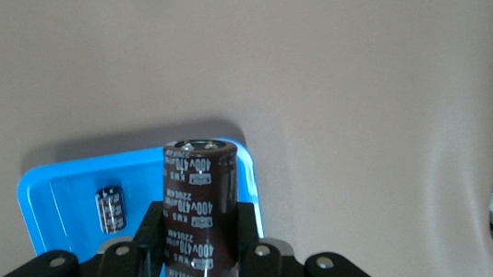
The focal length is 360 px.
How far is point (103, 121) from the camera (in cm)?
40.4
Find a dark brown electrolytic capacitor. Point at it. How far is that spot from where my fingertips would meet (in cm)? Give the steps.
Where the fingertips would meet: at (201, 235), depth: about 16.4 cm
Dark brown electrolytic capacitor: at (200, 167), depth: about 13.0 cm
Forward = object depth - fingertip depth = 13.0 - 16.4 = -3.4 cm
Right of the fingertips: about 0.2 cm
Down from the fingertips: about -3.8 cm
Total distance = sqrt(forward^2 + right^2 + down^2) = sqrt((-3.4)^2 + 0.2^2 + (-3.8)^2) = 5.1 cm
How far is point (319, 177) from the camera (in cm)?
43.3
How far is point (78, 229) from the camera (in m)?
0.43
